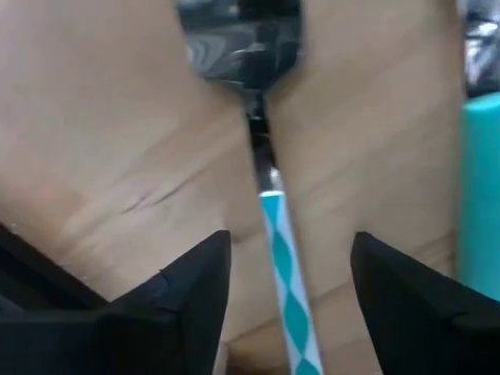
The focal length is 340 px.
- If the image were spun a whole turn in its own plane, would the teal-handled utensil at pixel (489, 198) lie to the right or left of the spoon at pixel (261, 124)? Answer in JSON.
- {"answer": "right"}
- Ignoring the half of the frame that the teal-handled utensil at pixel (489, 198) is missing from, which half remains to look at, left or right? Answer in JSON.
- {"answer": "right"}
